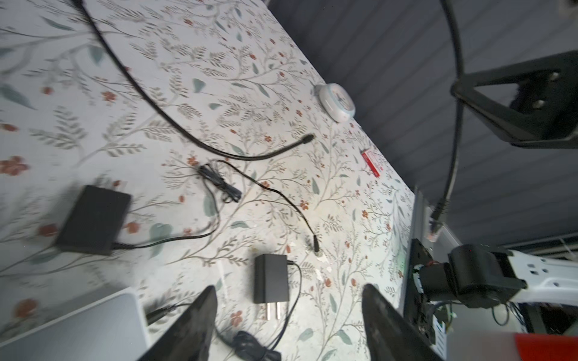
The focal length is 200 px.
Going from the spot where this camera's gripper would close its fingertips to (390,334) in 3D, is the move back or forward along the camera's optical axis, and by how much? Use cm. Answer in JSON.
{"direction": "back", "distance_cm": 2.6}

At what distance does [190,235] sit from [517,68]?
35.2 centimetres

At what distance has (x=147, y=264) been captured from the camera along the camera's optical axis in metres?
0.195

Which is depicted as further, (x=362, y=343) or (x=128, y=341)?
(x=362, y=343)

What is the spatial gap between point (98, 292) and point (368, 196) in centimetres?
45.5

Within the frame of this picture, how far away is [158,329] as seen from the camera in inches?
7.12

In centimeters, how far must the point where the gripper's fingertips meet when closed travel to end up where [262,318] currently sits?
17.2

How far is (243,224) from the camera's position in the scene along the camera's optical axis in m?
0.267

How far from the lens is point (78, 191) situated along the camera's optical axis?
188mm

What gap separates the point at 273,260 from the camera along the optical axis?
242mm

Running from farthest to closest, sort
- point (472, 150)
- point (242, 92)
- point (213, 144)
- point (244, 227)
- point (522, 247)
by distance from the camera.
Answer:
point (522, 247) > point (472, 150) > point (242, 92) > point (213, 144) > point (244, 227)

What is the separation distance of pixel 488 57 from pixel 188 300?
682mm

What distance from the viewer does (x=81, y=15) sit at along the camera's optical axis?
0.855 ft

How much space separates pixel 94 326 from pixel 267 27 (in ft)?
2.037

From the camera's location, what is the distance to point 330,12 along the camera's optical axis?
1.792 ft

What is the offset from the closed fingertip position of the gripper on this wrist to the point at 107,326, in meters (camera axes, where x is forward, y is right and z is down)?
(0.056, -0.133, 0.050)

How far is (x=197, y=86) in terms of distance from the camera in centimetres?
32.1

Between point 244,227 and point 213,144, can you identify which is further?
point 213,144

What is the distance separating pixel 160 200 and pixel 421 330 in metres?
0.461

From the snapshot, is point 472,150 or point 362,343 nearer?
point 362,343

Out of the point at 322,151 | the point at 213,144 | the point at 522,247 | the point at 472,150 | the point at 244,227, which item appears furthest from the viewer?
the point at 522,247

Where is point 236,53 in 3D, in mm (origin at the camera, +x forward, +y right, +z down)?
(412, -107, -241)

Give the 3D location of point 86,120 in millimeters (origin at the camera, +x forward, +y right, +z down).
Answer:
(215, -216, -60)

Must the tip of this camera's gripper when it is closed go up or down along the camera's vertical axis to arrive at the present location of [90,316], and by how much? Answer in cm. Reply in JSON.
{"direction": "down", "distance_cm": 4.2}

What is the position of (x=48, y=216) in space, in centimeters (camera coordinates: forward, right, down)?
(17.1, -20.4, 2.8)

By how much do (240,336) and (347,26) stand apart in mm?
662

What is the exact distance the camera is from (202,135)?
28.8cm
